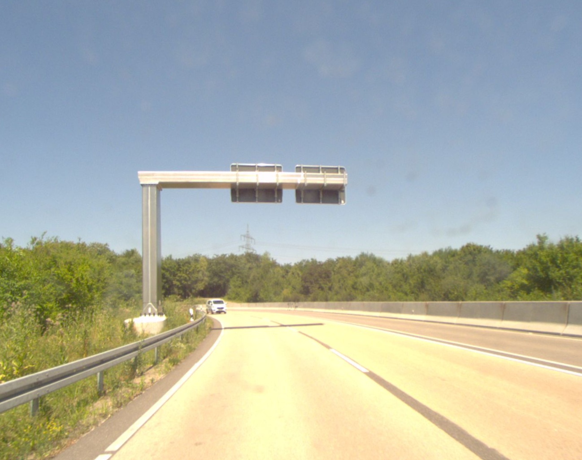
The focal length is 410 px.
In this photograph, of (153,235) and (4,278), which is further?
(153,235)

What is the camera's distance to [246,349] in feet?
45.3

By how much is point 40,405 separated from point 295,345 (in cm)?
1025

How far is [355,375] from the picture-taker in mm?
8443

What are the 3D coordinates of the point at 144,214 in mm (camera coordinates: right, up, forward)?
(-7048, 653, 19851)

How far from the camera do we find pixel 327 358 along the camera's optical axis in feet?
35.8

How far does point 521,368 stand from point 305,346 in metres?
7.00

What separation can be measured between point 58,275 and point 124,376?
1498 cm

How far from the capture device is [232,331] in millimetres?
21799

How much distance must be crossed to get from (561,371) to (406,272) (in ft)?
234

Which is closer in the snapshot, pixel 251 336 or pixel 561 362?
pixel 561 362

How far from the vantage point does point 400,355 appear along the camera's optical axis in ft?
35.8

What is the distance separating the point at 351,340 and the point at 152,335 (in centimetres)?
842

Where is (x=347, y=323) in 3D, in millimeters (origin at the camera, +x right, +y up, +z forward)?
(3445, -5747, 24421)

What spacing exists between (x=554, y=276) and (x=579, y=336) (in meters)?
14.0

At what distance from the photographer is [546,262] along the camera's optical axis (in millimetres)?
26548

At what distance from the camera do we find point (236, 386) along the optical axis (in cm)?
767

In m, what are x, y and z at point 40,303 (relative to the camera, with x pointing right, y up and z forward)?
(-11.07, -3.22, 17.46)

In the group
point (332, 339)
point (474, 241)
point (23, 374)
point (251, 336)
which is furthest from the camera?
point (474, 241)

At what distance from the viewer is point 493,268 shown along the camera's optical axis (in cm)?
5242

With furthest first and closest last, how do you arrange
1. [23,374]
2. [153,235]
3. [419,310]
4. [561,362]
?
[419,310] → [153,235] → [561,362] → [23,374]

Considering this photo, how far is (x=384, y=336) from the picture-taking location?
642 inches

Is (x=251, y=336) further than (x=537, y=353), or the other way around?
(x=251, y=336)
